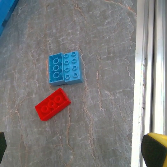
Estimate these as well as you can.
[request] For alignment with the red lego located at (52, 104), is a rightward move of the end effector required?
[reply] No
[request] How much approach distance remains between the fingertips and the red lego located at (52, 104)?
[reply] Approximately 16 cm.
